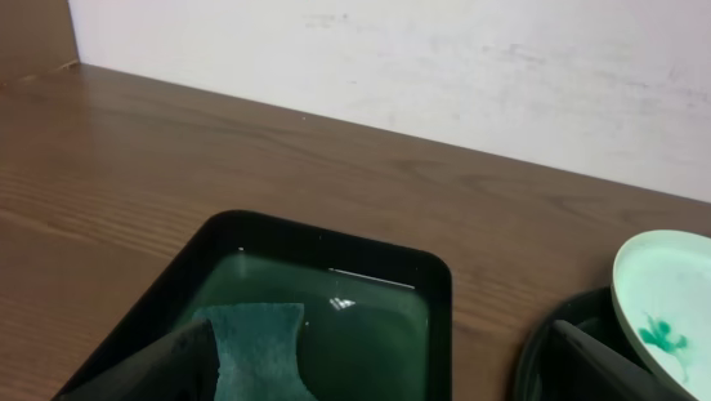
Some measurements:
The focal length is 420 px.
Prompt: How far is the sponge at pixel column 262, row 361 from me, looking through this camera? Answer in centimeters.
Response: 26.8 centimeters

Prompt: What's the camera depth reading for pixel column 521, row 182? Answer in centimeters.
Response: 52.9 centimeters

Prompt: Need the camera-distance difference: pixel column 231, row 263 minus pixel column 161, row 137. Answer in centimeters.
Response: -16.2 centimeters

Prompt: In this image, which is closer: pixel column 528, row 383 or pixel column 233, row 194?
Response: pixel column 528, row 383

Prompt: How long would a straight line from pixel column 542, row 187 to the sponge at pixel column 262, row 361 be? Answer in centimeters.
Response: 41.2 centimeters

